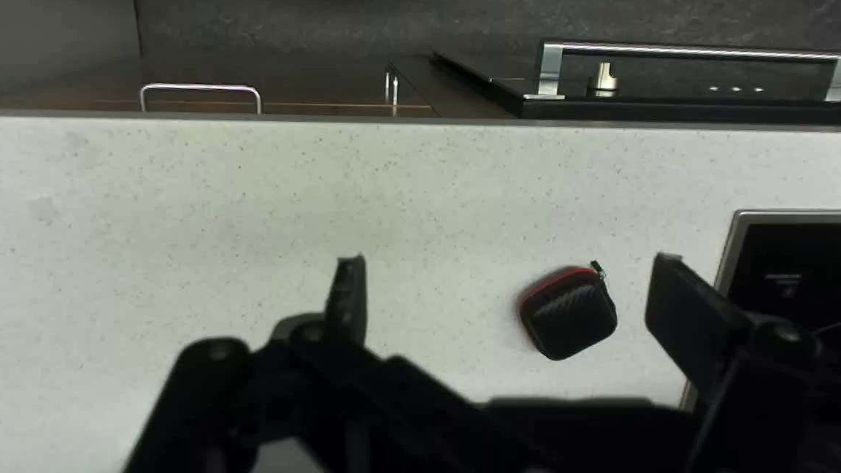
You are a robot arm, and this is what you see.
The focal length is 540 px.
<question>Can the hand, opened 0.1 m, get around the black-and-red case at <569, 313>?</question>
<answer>yep</answer>
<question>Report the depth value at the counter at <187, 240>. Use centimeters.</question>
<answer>41.6 cm from the camera.</answer>
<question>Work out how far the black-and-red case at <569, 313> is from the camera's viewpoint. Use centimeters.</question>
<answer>44.8 cm or so.</answer>
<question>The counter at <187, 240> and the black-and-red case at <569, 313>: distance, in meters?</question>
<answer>Approximately 0.314 m.</answer>
